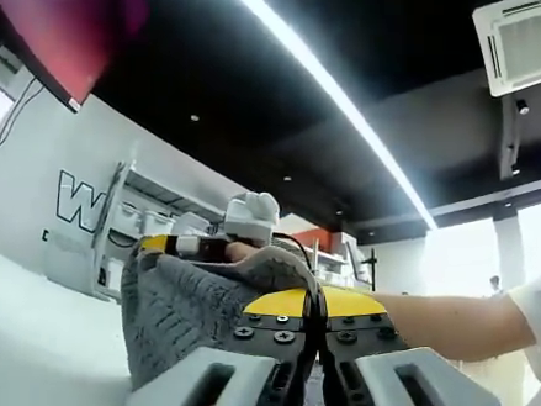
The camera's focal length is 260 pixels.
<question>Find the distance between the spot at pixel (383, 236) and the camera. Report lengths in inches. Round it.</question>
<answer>I'd estimate 216 in.</answer>
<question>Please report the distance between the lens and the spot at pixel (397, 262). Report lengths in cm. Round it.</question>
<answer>Looks like 528 cm.</answer>
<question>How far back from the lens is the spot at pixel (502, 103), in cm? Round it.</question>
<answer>I'd say 198 cm.</answer>
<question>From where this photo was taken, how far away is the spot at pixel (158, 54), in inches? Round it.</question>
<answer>That's 92 in.</answer>
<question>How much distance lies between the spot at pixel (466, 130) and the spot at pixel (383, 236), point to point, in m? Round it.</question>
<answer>Best guess: 3.34 m.</answer>
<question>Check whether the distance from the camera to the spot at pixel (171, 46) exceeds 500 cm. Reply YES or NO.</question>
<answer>NO.</answer>
